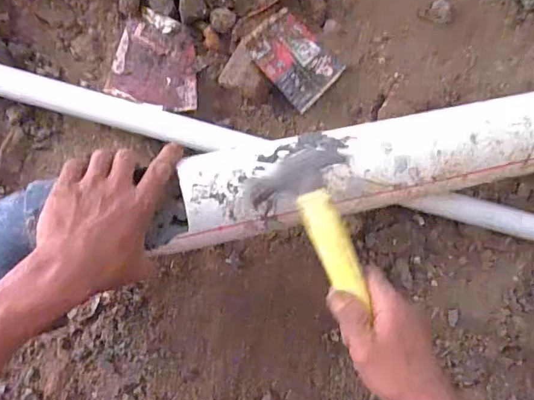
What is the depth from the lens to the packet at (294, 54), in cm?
54.6
